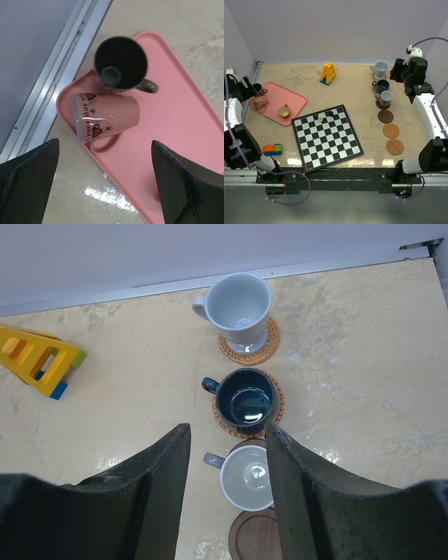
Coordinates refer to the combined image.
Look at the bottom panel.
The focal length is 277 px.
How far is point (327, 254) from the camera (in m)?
0.47
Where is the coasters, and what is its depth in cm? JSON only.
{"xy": [271, 343], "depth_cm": 43.2}
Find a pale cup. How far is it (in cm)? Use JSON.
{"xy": [240, 304], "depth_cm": 39.4}
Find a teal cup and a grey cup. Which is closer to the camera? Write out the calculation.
Teal cup: at (245, 399), depth ≈ 40.7 cm
Grey cup: at (246, 477), depth ≈ 32.1 cm
Depths: 32.1 < 40.7
Closer to the camera: grey cup
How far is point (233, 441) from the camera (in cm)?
40.5
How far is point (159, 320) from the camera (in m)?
0.49
